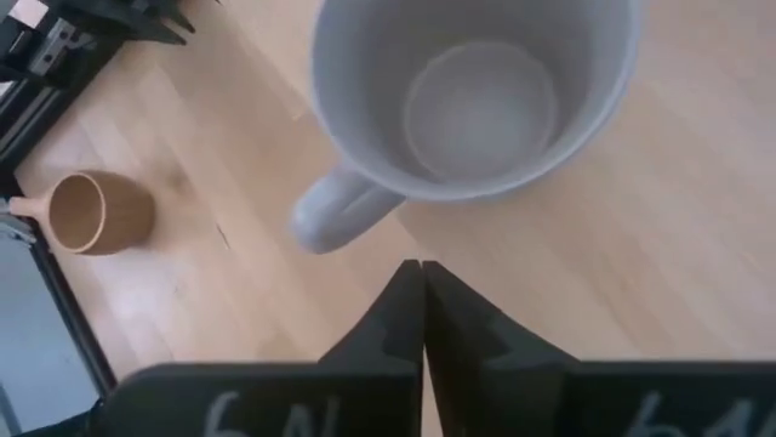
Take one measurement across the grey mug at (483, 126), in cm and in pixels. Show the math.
Real size ~ 8.4 cm
Edges: (324, 126), (600, 126)
Size in pixels = 600 - 324 = 276 px
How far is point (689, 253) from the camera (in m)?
0.297
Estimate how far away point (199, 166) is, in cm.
44.4
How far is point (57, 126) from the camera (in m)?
0.517
